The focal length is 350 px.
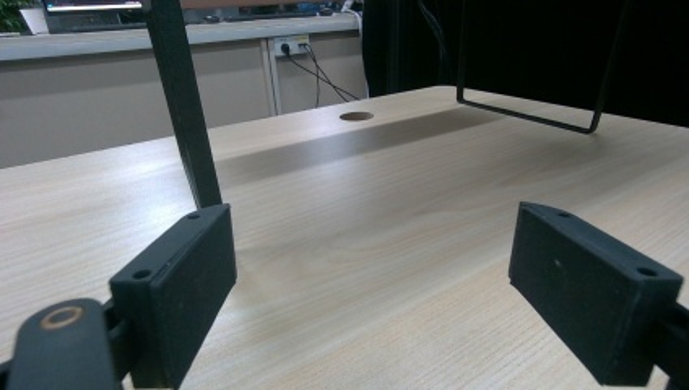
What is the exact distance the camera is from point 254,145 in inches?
20.06

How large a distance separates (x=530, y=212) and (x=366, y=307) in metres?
0.146

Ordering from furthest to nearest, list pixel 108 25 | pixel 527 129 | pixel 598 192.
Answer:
pixel 108 25 → pixel 527 129 → pixel 598 192

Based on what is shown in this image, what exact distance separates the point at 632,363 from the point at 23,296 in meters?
0.330

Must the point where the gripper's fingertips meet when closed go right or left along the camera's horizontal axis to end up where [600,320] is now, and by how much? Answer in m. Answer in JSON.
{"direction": "right", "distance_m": 0.043}

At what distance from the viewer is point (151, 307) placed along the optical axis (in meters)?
0.064

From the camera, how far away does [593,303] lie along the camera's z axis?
0.073 meters

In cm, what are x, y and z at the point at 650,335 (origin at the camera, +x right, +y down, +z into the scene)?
(5.9, 2.7, 6.7)

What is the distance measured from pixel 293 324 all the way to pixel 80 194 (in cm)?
33.2

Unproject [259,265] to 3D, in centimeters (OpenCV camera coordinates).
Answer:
(-6.3, 5.2, 26.2)

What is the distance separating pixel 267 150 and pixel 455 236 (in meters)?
0.299

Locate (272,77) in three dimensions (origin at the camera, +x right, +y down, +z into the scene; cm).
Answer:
(-29.2, -48.1, 143.2)

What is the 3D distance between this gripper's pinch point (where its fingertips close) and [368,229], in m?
0.185

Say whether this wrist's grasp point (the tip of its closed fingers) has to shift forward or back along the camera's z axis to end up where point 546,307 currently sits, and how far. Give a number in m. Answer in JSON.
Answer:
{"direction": "back", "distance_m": 0.025}

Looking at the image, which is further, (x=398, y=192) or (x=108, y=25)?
(x=108, y=25)

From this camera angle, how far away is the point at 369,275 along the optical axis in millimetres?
245

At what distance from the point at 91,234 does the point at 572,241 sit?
1.186 feet

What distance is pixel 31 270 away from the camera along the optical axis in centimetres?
26.8

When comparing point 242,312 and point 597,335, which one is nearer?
point 597,335

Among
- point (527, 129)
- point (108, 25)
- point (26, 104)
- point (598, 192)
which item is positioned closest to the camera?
point (598, 192)

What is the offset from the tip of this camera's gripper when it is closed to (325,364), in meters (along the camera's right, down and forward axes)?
(-0.019, 0.081, 0.070)

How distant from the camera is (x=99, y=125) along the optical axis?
1.200 m

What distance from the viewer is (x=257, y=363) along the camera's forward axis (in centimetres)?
18.6

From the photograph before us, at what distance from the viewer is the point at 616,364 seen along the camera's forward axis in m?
0.069

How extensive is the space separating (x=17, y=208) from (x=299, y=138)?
1.092ft

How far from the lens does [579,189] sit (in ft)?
1.110

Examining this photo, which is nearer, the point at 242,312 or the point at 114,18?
the point at 242,312
